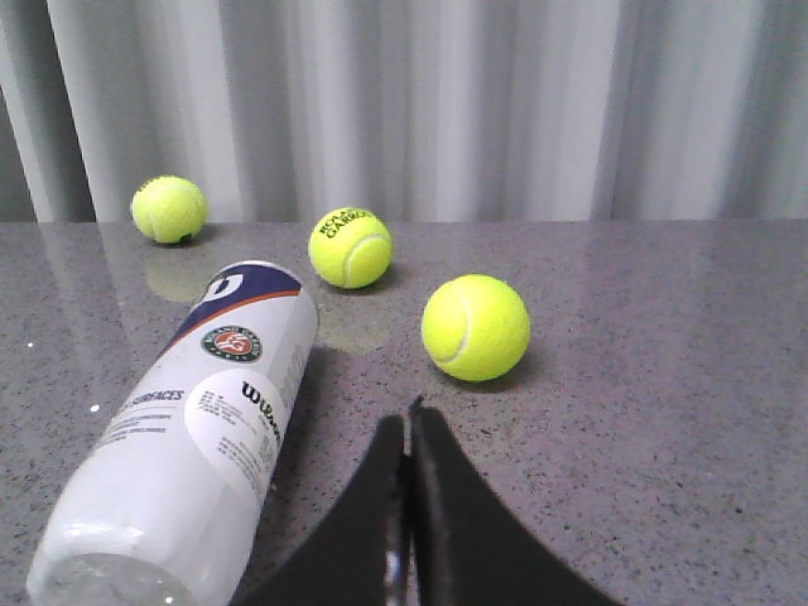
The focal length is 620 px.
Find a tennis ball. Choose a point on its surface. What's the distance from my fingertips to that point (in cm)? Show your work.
Where the fingertips would meet: pixel (412, 457), depth ≈ 11.7 cm
Tennis ball: pixel (475, 325), depth ≈ 34.6 cm
Ahead = object depth - fingertip depth = 34.6 - 11.7 = 22.9 cm
Right of the fingertips ≈ 3.6 cm
Down from the fingertips ≈ -1.2 cm
Distance = √(ahead² + right² + down²) = √(22.9² + 3.6² + (-1.2)²) = 23.2 cm
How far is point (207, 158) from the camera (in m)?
0.641
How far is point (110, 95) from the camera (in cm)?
62.3
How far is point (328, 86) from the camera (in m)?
0.612
